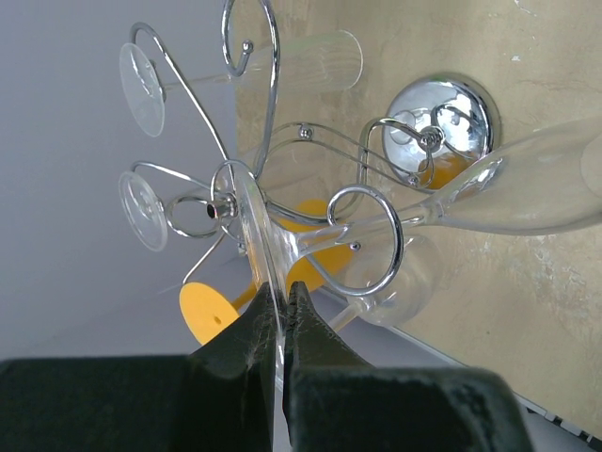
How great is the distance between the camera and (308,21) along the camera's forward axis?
1.764 ft

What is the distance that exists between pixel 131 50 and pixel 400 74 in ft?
1.124

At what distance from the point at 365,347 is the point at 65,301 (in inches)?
20.48

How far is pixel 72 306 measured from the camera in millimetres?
629

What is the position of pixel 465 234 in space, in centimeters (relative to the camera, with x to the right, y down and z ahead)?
(21.0, 0.6, 47.9)

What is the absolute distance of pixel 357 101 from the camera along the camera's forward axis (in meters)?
0.524

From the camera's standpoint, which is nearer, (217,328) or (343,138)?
(217,328)

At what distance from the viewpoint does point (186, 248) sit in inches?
30.16

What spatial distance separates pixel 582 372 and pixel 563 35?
0.378 m

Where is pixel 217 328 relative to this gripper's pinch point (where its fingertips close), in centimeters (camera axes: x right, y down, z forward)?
(-6.2, 5.4, 14.3)

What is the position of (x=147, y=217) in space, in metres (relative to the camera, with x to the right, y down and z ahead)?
(-0.132, -0.010, 0.304)

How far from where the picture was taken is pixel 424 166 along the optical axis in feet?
1.510

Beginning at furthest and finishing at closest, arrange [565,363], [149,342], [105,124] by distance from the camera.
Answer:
[149,342], [105,124], [565,363]

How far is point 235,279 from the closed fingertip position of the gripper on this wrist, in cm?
68.2

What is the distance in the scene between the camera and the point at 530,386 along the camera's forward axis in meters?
0.483

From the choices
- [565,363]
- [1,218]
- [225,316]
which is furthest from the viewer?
[1,218]

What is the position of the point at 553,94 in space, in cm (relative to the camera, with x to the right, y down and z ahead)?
(25.3, -13.7, 36.9)

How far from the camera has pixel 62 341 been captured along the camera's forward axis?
61.9 centimetres

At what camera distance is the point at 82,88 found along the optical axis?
1.758 feet

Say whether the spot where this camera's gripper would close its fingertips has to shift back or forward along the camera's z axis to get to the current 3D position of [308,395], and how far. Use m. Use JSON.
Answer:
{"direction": "back", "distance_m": 0.116}

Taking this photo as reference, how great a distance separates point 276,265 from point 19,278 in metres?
0.596

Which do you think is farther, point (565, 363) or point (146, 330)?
point (146, 330)

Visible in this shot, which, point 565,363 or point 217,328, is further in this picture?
point 565,363

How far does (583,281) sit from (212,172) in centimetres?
63.2

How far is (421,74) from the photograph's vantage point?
452 mm

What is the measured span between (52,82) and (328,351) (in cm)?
60.5

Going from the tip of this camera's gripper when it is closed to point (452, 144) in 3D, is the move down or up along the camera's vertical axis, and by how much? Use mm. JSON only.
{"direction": "up", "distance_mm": 125}
